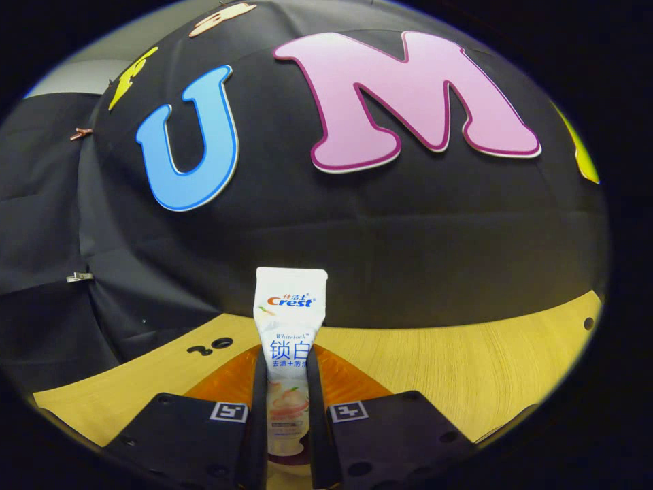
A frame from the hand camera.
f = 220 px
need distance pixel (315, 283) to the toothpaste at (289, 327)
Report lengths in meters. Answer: approx 0.037 m
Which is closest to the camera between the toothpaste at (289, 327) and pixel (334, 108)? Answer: The toothpaste at (289, 327), by the look of it.
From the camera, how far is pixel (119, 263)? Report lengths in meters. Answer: Its depth is about 0.454 m.
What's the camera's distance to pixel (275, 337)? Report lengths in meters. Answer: It's 0.119 m away.
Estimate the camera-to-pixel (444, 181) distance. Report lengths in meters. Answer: Its depth is about 0.256 m.
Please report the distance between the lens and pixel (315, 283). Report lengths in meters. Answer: Somewhere near 0.143 m.
